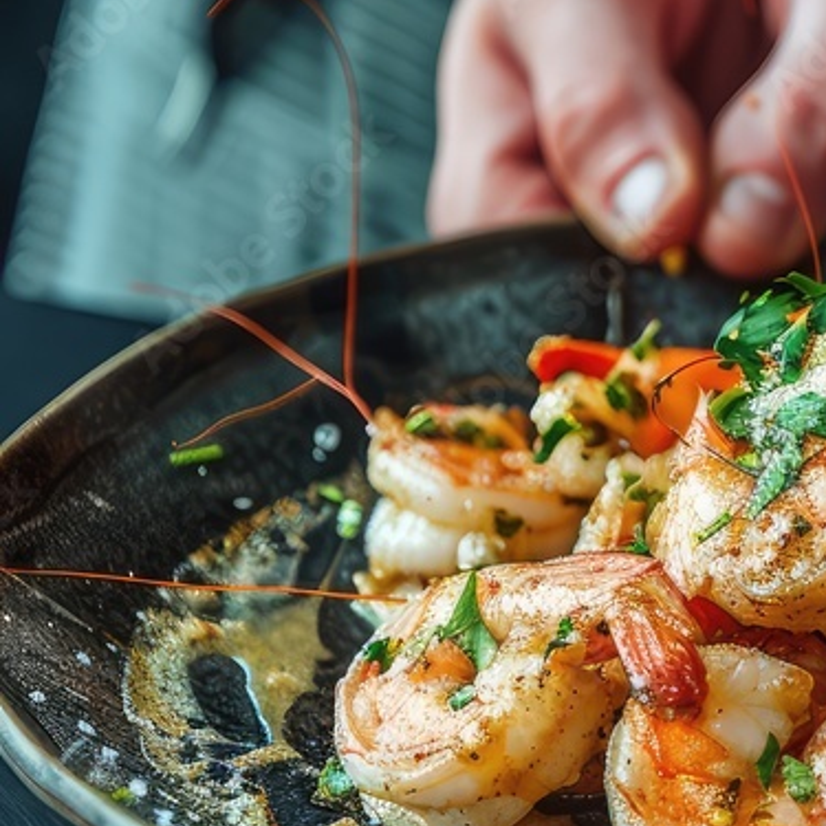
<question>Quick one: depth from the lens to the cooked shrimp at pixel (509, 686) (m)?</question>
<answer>It's 0.526 m away.</answer>
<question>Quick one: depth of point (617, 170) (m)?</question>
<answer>It's 0.645 m away.</answer>
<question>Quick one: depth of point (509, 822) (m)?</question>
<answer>It's 0.529 m away.</answer>
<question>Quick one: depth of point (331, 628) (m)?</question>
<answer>It's 0.579 m away.</answer>
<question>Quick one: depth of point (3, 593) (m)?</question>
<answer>It's 0.547 m away.</answer>
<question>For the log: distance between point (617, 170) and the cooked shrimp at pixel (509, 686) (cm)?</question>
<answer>Roughly 14.9 cm in a straight line.</answer>
